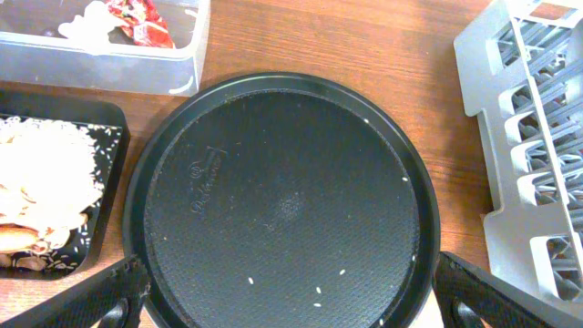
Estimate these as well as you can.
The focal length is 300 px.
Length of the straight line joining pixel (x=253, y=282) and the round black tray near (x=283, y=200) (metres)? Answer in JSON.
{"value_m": 0.097}
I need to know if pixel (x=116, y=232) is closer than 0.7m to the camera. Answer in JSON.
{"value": true}
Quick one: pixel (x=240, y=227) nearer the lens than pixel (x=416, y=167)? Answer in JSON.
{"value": true}
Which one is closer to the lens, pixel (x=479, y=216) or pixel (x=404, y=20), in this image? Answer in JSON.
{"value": "pixel (x=479, y=216)"}
